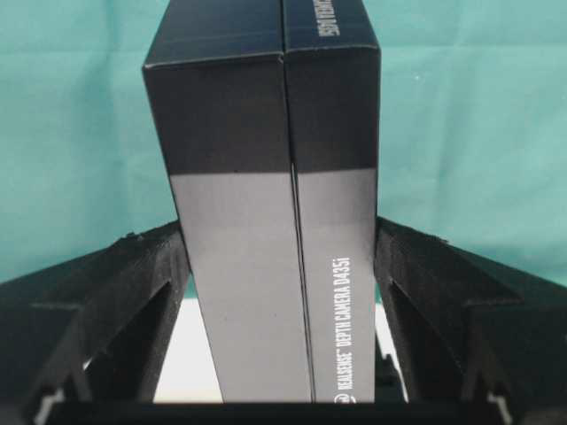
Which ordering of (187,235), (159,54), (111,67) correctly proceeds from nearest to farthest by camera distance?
(159,54) → (187,235) → (111,67)

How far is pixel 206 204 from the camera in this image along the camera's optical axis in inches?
5.66

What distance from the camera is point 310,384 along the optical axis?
0.183 metres

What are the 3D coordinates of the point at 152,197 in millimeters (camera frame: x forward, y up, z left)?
(477, 9, 103)

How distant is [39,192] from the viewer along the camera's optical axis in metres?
0.470

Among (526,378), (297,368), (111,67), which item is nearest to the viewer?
(526,378)

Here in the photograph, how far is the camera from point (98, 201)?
47.6 cm

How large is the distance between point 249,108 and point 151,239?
0.040m

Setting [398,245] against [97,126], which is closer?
[398,245]

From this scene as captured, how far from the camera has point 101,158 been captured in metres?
0.458

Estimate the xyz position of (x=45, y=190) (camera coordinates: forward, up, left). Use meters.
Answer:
(0.470, 0.015, 0.191)

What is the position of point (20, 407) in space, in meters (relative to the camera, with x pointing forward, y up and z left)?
(0.085, -0.030, 0.039)

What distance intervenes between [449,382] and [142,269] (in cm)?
7.1

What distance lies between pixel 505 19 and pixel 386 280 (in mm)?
354

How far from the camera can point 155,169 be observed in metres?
0.465

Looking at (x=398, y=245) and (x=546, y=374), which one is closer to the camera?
(x=546, y=374)

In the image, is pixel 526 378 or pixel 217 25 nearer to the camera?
pixel 526 378

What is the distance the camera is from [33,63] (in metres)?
0.420

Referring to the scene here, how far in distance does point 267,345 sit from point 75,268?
76 mm

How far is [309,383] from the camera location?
182mm

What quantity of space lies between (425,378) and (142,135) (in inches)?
14.46

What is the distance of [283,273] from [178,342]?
43.1cm

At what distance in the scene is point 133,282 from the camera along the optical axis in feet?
0.376
